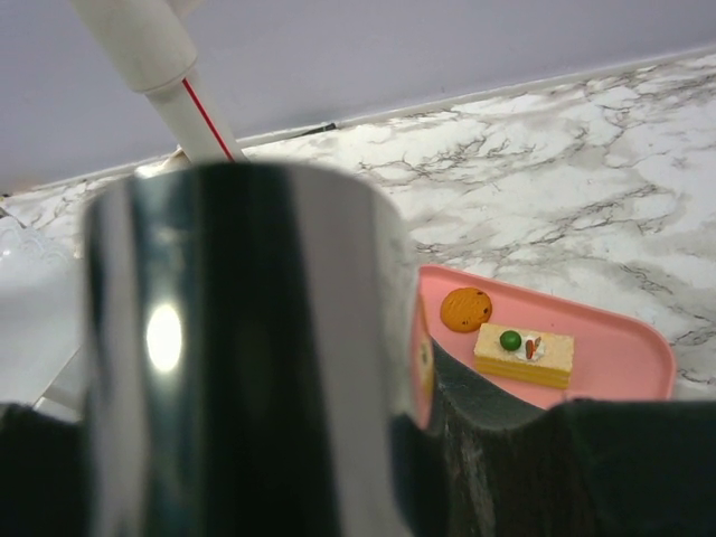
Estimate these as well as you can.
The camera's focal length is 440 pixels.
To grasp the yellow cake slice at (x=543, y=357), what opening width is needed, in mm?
Around 36 millimetres.
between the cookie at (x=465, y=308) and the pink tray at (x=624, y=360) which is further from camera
The cookie.
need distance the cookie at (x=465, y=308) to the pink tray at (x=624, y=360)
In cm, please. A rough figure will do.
Around 12 centimetres.
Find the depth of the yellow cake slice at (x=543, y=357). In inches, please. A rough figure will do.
Around 12 inches.
